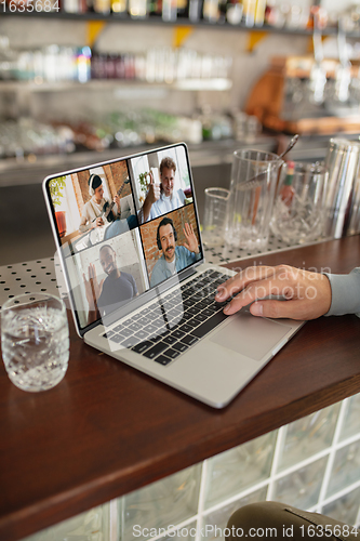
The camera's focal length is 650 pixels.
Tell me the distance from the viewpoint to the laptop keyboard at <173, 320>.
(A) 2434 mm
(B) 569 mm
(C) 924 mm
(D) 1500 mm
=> (C) 924 mm
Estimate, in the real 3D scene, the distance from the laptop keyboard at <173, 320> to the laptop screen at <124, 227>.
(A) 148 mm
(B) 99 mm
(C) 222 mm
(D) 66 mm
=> (A) 148 mm
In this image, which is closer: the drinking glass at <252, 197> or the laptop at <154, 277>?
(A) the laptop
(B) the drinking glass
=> (A) the laptop
